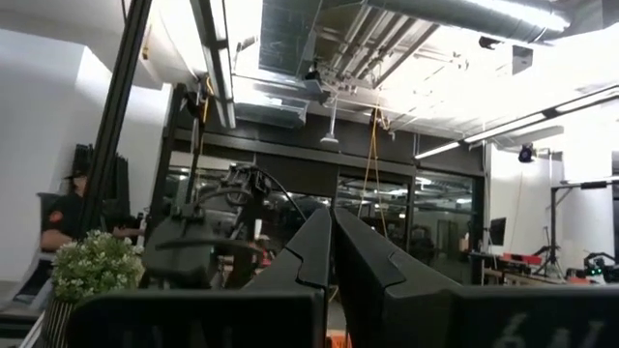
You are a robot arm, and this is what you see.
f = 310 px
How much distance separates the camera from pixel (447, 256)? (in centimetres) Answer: 493.7 centimetres
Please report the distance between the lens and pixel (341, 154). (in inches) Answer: 203.4 inches
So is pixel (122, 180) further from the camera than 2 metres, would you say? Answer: yes
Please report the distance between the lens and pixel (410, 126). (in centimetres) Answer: 530.3 centimetres
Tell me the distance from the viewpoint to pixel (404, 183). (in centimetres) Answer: 521.1 centimetres
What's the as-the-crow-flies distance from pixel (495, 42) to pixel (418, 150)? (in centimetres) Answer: 250.0 centimetres
